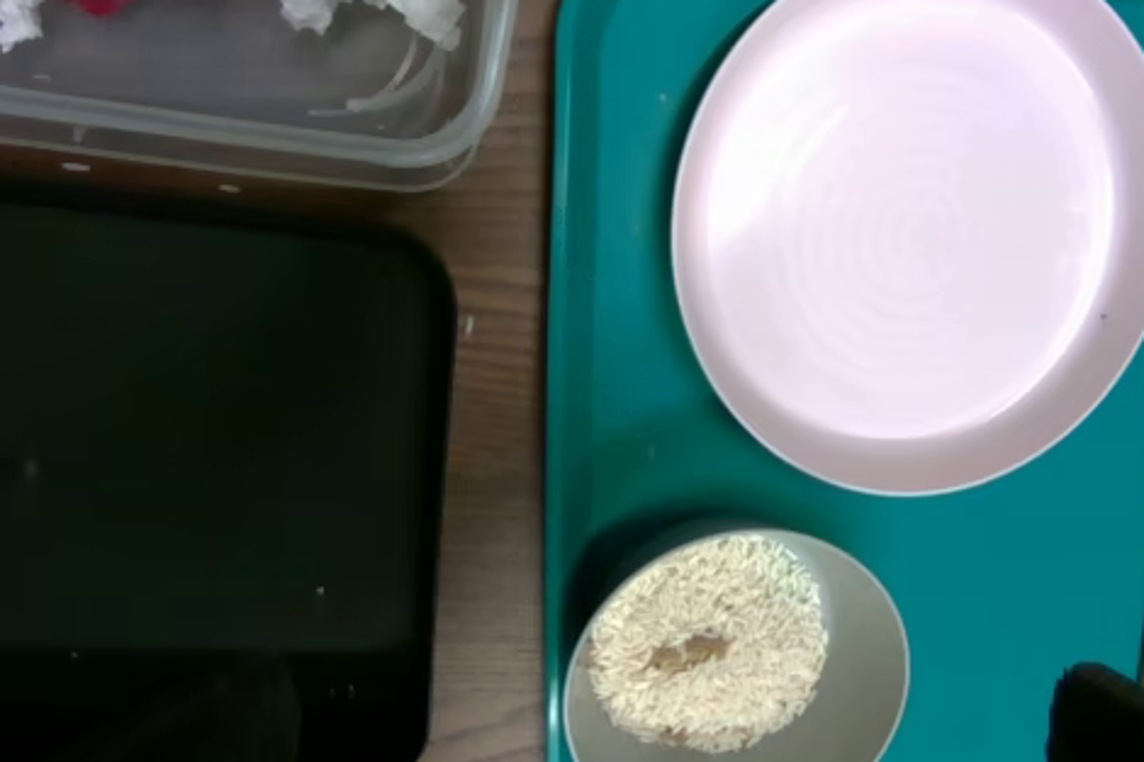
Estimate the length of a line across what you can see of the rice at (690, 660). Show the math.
True size ≈ 9.2 cm
Edges: (606, 707), (819, 590)
Size in the image = √((819 - 606)² + (707 - 590)²) = 243 px
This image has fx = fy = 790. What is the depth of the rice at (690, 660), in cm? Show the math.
Depth = focal length × true size / size in the image = 790 × 9.2 / 243 = 29.9 cm
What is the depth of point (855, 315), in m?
0.29
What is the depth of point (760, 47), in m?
0.25
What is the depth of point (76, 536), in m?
0.26
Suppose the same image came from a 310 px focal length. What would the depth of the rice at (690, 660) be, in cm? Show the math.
Depth = focal length × true size / size in the image = 310 × 9.2 / 243 = 11.7 cm
